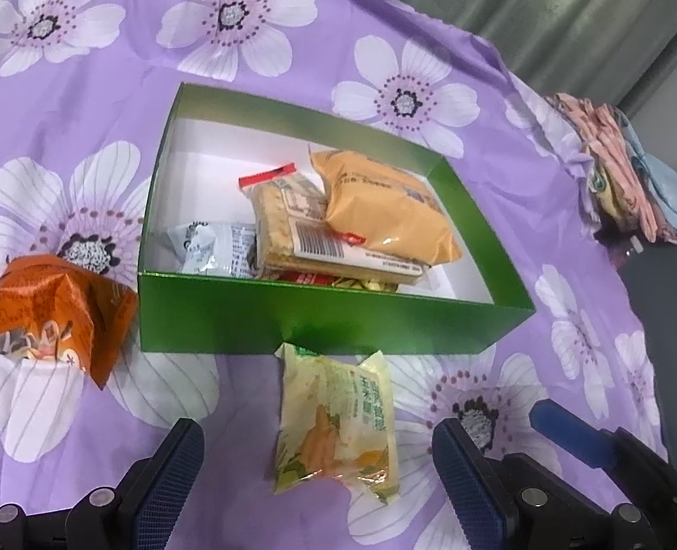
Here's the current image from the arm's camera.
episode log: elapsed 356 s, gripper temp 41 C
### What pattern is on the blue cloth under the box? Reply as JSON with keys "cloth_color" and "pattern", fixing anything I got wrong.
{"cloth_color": "purple, not blue", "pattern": "white flowers"}

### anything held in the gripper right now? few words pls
No, nothing held

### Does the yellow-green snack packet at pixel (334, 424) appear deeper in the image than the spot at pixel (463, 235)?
No

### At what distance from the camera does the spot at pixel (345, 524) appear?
160 mm

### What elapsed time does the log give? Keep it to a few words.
356 s

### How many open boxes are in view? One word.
One

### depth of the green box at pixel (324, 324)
194 mm

